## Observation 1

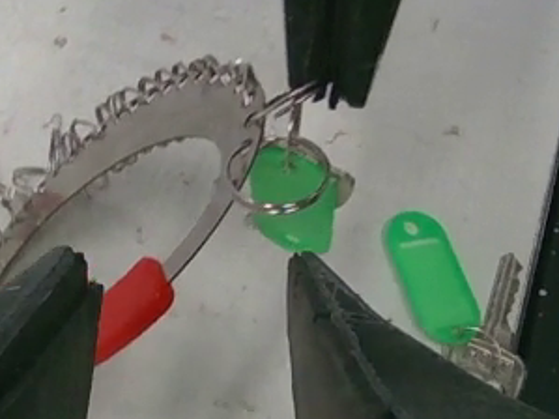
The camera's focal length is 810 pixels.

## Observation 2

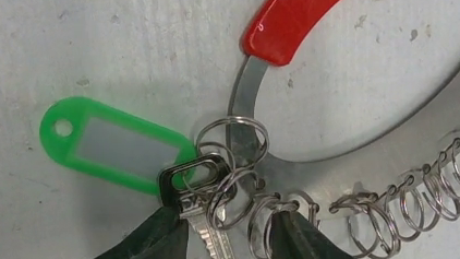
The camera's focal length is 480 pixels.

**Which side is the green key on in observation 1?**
right

